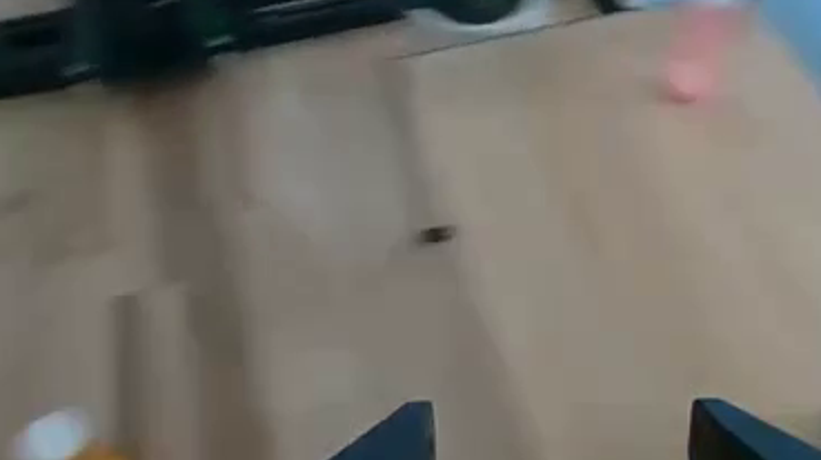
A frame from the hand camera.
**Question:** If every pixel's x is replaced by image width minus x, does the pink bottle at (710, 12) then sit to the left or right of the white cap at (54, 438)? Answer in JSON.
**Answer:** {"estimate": "left"}

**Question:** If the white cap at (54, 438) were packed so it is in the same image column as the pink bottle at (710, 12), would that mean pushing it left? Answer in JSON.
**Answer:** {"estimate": "no"}

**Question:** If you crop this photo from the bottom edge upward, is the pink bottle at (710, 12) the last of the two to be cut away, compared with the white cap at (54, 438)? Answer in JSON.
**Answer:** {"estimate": "yes"}

